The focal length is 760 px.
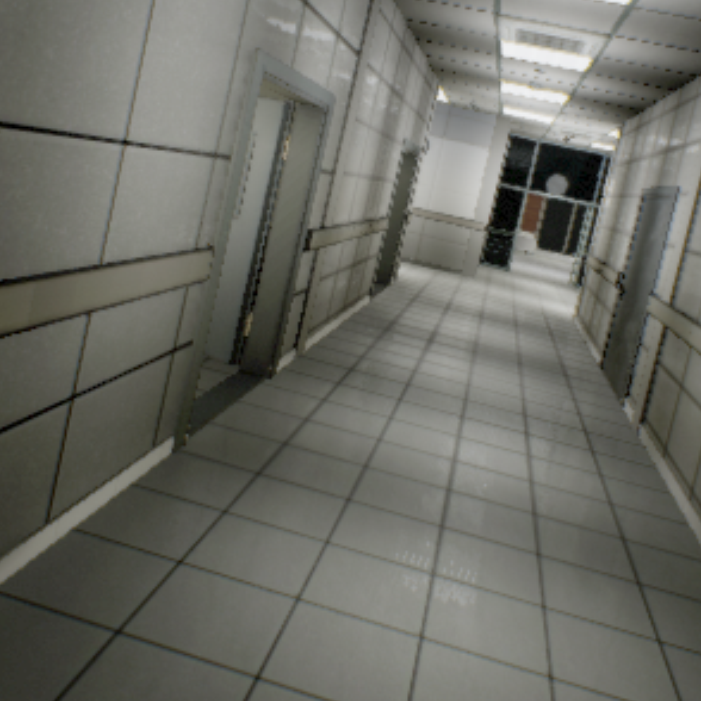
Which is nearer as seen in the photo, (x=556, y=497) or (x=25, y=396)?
(x=25, y=396)

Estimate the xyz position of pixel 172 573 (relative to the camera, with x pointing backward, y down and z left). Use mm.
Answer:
(-3217, 832, 685)

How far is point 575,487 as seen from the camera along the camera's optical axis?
507 centimetres

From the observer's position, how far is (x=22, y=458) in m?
2.85

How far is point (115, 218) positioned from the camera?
294 centimetres

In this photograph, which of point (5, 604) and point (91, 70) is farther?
point (5, 604)

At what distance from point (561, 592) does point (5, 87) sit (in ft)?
10.3

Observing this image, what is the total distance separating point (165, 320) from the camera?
12.2 feet

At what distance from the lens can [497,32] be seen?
694 cm

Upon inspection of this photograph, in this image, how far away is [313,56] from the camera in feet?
15.7

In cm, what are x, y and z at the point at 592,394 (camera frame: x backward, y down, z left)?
(-769, 38, -243)

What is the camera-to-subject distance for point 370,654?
299cm

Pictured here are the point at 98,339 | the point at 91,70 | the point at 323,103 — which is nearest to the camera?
the point at 91,70

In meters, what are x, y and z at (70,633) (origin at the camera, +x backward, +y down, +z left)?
(-2.77, 0.90, 0.92)

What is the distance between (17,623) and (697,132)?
6444 millimetres

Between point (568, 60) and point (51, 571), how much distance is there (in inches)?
271

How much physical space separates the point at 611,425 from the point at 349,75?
374cm

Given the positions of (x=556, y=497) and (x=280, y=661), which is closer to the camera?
(x=280, y=661)

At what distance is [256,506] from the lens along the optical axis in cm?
390

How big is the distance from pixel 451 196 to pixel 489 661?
1278cm

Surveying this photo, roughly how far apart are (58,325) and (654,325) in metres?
5.57

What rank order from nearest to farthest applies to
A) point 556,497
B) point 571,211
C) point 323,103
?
point 556,497, point 323,103, point 571,211

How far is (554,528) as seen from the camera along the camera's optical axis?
4.40m
